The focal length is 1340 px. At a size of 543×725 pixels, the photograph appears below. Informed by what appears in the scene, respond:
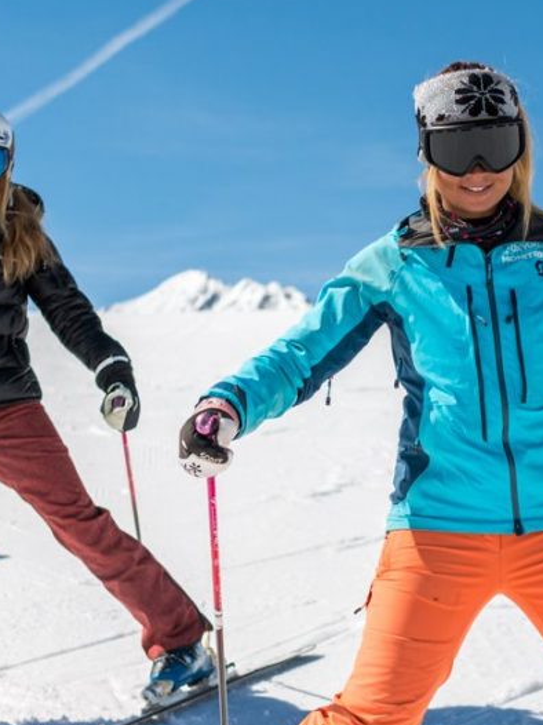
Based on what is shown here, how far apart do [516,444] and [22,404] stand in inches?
107

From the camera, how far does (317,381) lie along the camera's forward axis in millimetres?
3330

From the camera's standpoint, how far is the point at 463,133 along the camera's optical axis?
10.6 ft

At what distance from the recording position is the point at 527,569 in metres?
3.15

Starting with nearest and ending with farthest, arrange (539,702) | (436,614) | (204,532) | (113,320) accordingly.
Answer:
(436,614)
(539,702)
(204,532)
(113,320)

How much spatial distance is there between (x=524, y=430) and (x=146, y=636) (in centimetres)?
269

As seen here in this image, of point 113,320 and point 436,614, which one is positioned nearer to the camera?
point 436,614

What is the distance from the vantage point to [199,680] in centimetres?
538

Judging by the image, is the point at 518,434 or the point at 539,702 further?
the point at 539,702

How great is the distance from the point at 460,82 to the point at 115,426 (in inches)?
96.6

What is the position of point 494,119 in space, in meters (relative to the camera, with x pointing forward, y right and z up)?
(3.24, 0.54, 0.59)

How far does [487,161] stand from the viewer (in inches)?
127

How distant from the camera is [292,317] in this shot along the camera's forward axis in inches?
1188

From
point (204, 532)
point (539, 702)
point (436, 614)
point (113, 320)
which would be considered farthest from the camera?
point (113, 320)

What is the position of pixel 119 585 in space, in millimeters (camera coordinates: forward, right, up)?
(5411, -611, -896)

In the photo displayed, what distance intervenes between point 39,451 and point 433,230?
2.56 metres

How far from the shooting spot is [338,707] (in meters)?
3.19

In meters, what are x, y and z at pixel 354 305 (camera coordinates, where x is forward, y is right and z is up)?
(3.32, 0.21, 0.14)

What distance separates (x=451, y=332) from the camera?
10.4 feet

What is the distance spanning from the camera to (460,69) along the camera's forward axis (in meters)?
3.33

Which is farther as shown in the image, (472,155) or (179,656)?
(179,656)

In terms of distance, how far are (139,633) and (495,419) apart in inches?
148

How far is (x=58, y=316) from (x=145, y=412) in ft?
30.9
